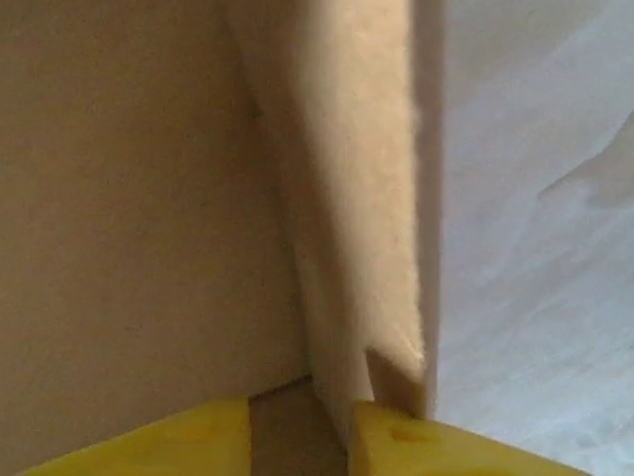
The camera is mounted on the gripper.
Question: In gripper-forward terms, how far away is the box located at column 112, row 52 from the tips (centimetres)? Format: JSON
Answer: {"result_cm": 2.5}

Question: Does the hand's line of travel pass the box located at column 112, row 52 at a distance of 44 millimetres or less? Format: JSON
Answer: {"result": false}

